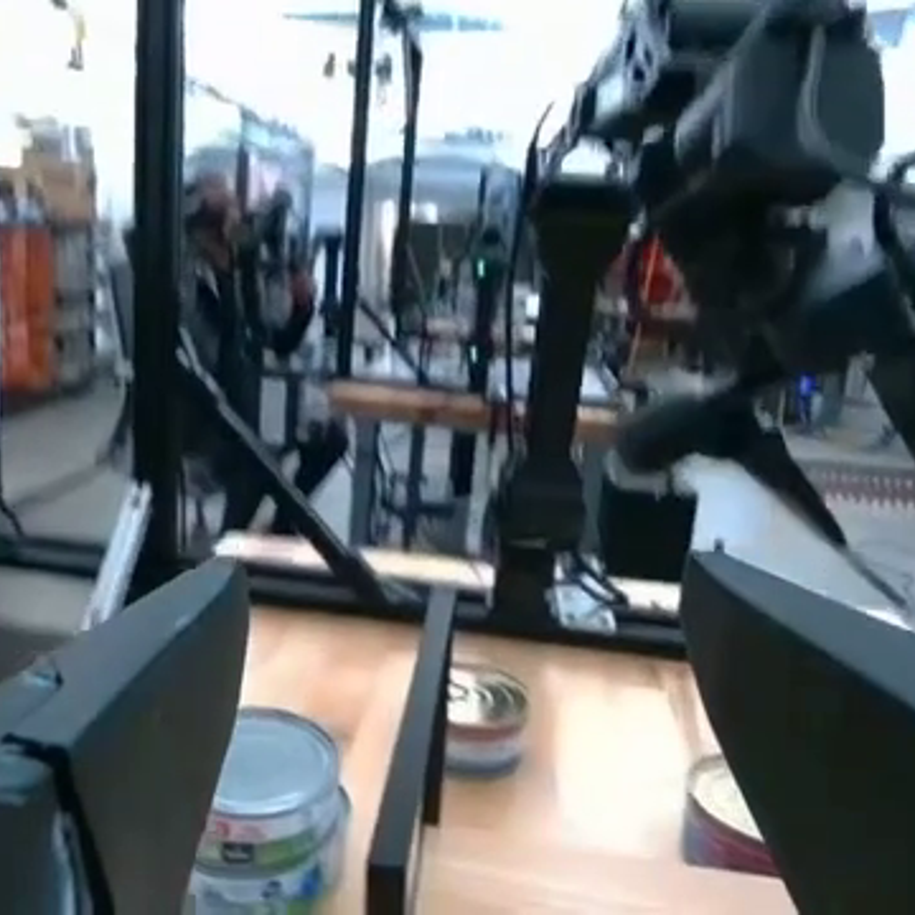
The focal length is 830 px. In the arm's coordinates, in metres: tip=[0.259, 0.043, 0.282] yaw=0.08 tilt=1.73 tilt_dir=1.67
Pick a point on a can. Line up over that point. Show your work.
Can: at (273, 812)
Going straight down, the gripper lands: below the picture
Offset right in the picture ~ -0.044 m
Offset up in the picture ~ 0.235 m
Picture right, in the arm's axes = (cos(yaw), sin(yaw)) = (cos(0.08), sin(0.08)) = (0.997, 0.080)
Picture up, in the arm's axes = (-sin(yaw), cos(yaw)) = (-0.080, 0.997)
Move = offset right * picture right + offset up * picture up = -0.044 * (0.997, 0.080) + 0.235 * (-0.080, 0.997) = (-0.063, 0.231) m
Goal = tip + move = (0.259, 0.043) + (-0.063, 0.231) = (0.196, 0.274) m
Distance to move = sqrt((-0.063)**2 + 0.231**2) = 0.239 m
Lined up before moving (within 0.02 m)? 0.239 >= 0.02, so no
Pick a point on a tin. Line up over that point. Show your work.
Tin: at (725, 847)
Going straight down, the gripper lands: below the picture
Offset right in the picture ~ 0.206 m
Offset up in the picture ~ 0.312 m
Picture right, in the arm's axes = (cos(yaw), sin(yaw)) = (cos(0.08), sin(0.08)) = (0.997, 0.080)
Picture up, in the arm's axes = (-sin(yaw), cos(yaw)) = (-0.080, 0.997)
Move = offset right * picture right + offset up * picture up = 0.206 * (0.997, 0.080) + 0.312 * (-0.080, 0.997) = (0.180, 0.328) m
Goal = tip + move = (0.259, 0.043) + (0.180, 0.328) = (0.439, 0.371) m
Distance to move = sqrt(0.180**2 + 0.328**2) = 0.374 m
Lined up before moving (within 0.02 m)? 0.374 >= 0.02, so no
